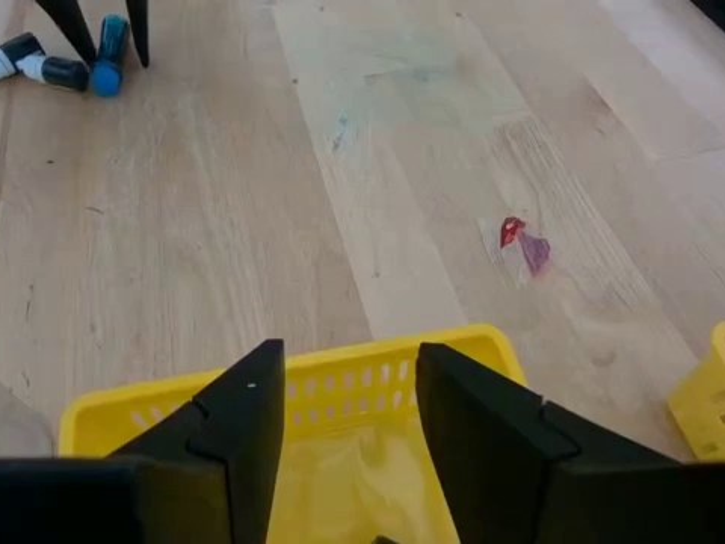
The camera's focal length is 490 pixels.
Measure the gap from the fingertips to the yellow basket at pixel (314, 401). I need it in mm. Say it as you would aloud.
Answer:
Eighty-six millimetres
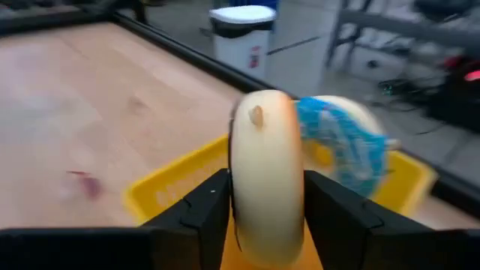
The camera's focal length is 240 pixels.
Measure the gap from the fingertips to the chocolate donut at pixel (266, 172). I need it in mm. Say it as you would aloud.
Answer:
Twenty-three millimetres
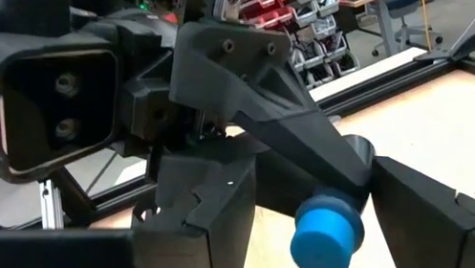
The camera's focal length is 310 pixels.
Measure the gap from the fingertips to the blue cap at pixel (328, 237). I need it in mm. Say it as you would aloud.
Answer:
Thirty-one millimetres
